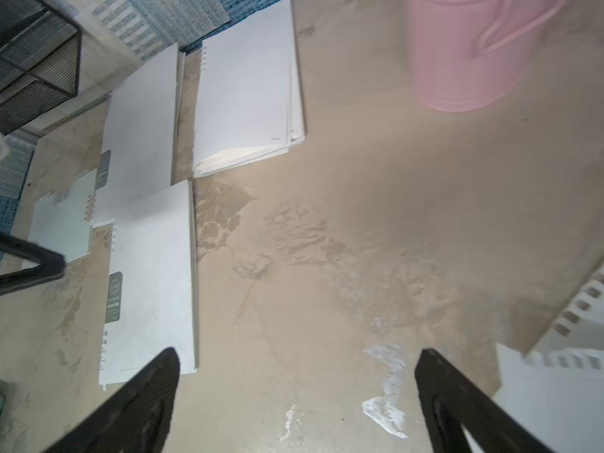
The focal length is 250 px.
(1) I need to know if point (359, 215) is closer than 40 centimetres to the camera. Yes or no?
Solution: yes
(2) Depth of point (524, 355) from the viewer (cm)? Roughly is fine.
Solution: around 17 centimetres
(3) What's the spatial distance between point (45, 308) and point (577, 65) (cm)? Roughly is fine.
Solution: around 74 centimetres
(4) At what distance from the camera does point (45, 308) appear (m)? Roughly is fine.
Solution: around 0.44 metres
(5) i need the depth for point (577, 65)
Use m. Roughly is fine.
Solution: around 0.19 metres
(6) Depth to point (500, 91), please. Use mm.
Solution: around 206 millimetres
